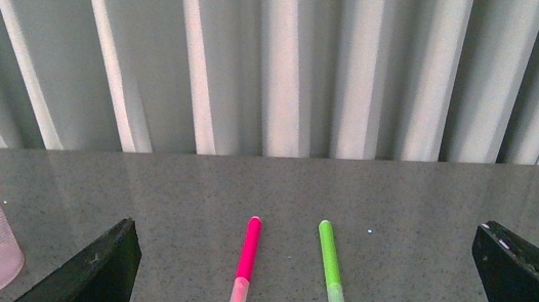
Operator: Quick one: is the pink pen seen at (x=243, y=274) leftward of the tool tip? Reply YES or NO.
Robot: YES
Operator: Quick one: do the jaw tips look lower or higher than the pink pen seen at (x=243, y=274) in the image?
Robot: higher
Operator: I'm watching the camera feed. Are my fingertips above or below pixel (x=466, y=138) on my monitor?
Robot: below
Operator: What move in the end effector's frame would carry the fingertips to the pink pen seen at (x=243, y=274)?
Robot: left 32 mm, down 261 mm, forward 220 mm
